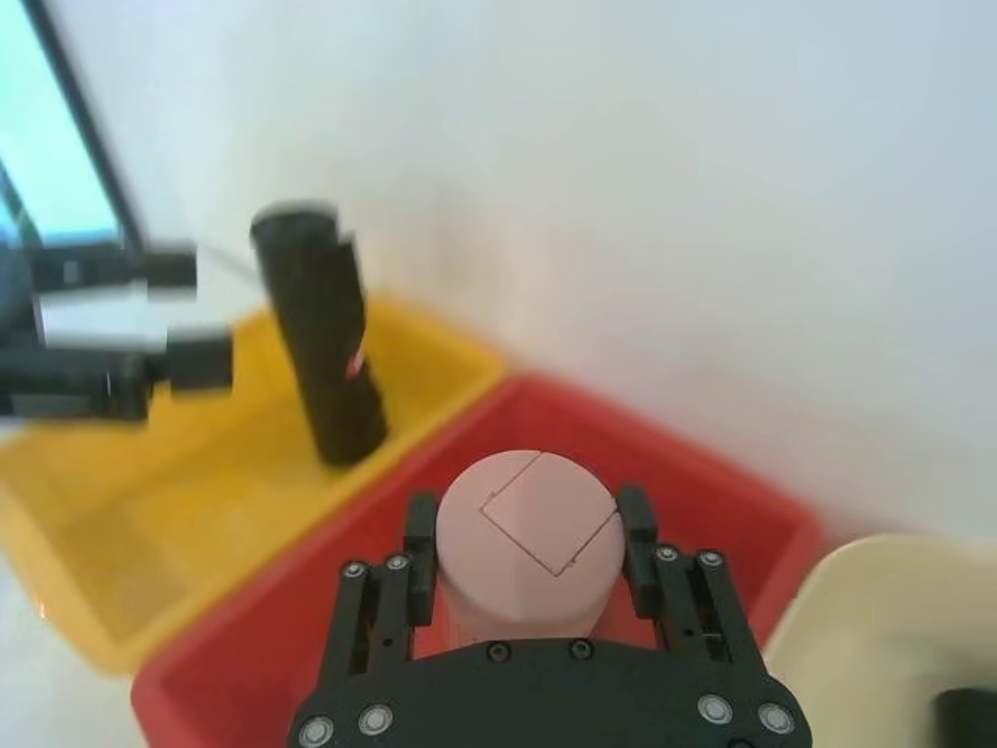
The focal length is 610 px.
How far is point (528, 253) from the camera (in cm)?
35.5
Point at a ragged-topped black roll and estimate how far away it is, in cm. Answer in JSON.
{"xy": [302, 253], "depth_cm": 25.9}
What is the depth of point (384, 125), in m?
0.378
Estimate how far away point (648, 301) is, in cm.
32.2
